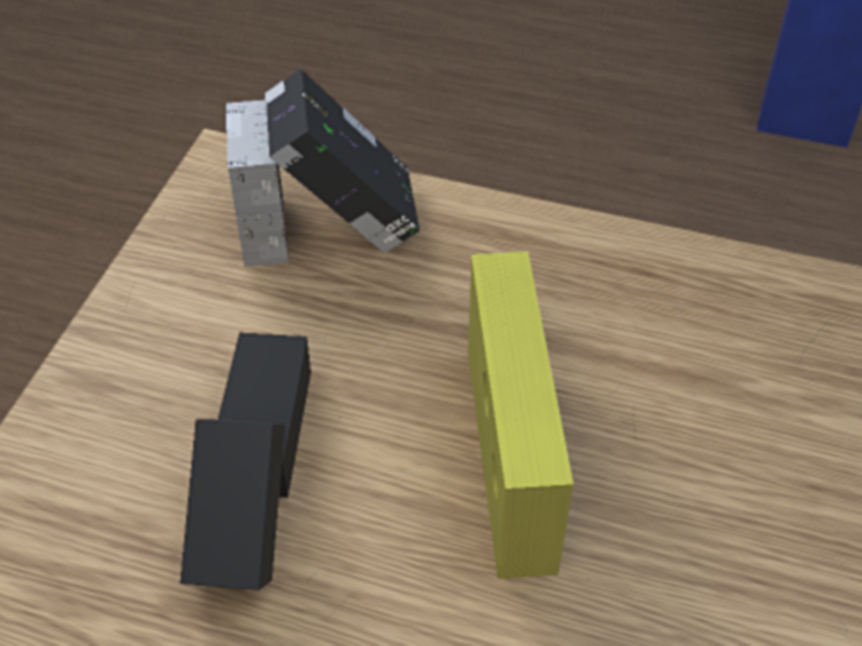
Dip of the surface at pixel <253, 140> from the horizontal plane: 0 deg
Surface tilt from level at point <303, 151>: 90 deg
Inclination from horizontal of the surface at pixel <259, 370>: 0 deg
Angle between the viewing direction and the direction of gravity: 40 deg
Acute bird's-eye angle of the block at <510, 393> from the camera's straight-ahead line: 5 deg
